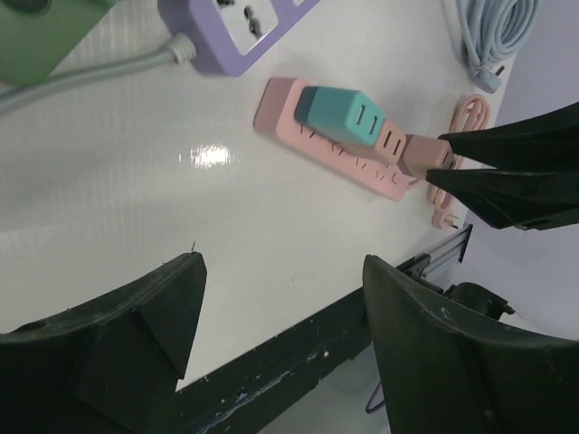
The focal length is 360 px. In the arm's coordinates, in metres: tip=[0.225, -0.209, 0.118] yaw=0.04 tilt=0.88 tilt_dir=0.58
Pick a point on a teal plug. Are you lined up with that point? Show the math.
Teal plug: pixel (342, 115)
Spot straight below the gripper: (157, 186)
Gap right in the picture: about 0.094 m
Gap up in the picture: about 0.040 m
Picture right, in the arm's axes = (cos(yaw), sin(yaw)) = (cos(0.04), sin(0.04)) = (0.999, 0.040)
Picture up, in the arm's axes = (-sin(yaw), cos(yaw)) = (-0.040, 0.999)
Move = gap right * picture right + gap up * picture up = 0.094 * (0.999, 0.040) + 0.040 * (-0.040, 0.999) = (0.092, 0.044) m
New position = tip + move = (0.225, -0.209) + (0.092, 0.044) = (0.317, -0.165) m
Distance to move = sqrt(0.092^2 + 0.044^2) = 0.102 m
Lined up (within 0.02 m)? 0.102 >= 0.02, so no
